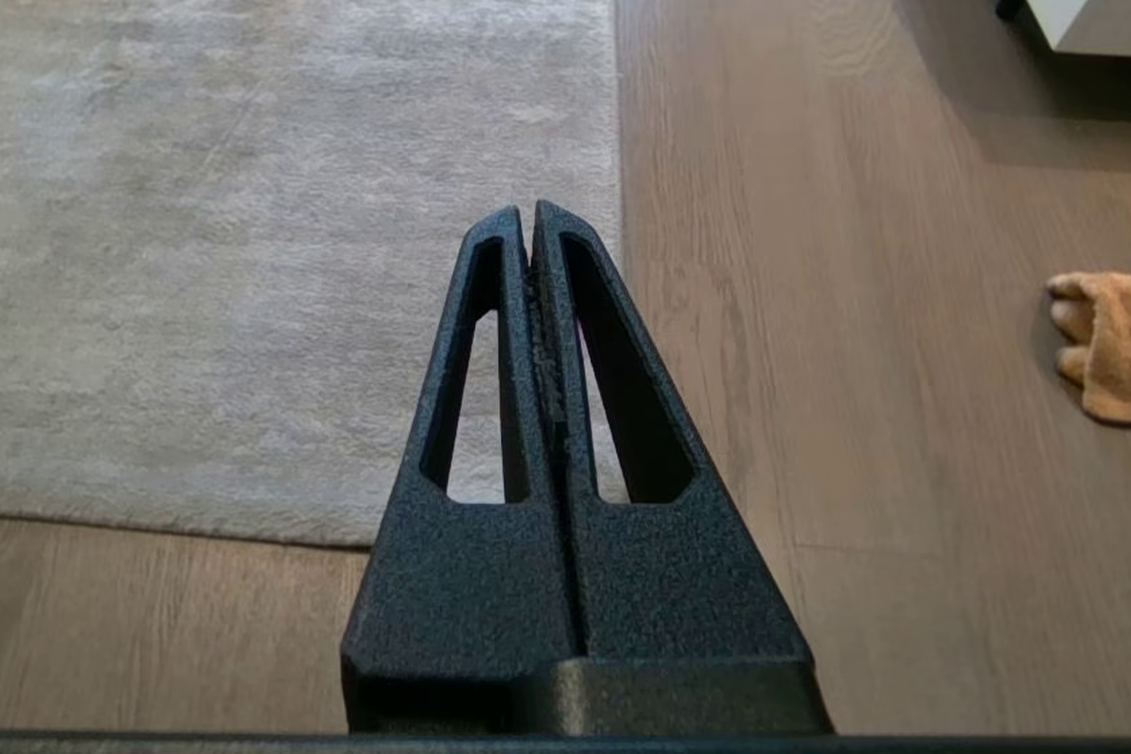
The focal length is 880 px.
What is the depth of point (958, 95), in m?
1.091
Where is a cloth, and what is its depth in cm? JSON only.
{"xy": [1114, 345], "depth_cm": 78.5}
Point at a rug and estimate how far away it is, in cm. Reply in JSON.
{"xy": [126, 157], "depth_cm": 101.0}
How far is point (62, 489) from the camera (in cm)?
76.8
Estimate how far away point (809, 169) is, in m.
1.009
